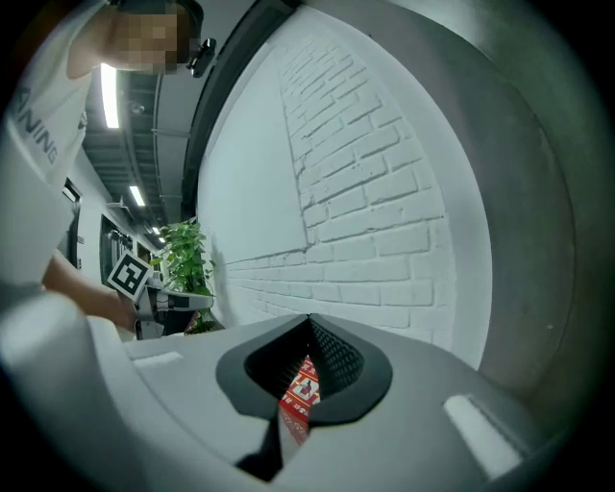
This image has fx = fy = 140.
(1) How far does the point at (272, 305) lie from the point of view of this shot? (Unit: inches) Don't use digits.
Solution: Twenty-six inches.
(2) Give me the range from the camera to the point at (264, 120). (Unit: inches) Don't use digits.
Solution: Twenty-four inches.
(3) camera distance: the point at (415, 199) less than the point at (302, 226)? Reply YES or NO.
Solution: YES.
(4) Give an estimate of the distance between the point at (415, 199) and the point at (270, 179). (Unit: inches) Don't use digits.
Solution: Twenty-one inches.
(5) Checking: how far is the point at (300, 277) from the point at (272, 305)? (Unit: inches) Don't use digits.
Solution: Eleven inches.
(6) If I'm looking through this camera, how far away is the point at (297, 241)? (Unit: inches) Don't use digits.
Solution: Twenty inches.
